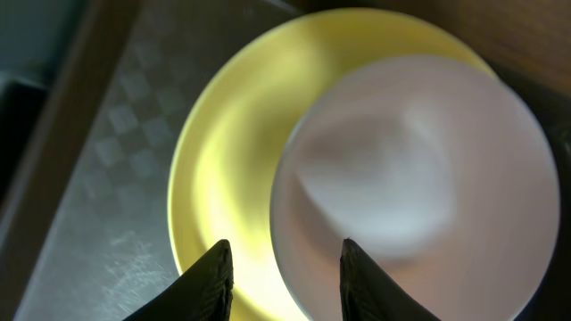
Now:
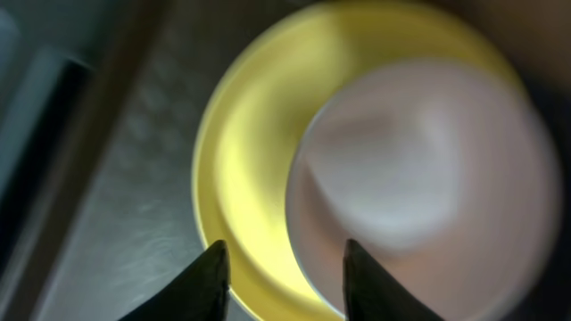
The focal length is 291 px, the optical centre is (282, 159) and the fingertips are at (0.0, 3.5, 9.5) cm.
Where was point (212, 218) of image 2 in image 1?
[187, 239]
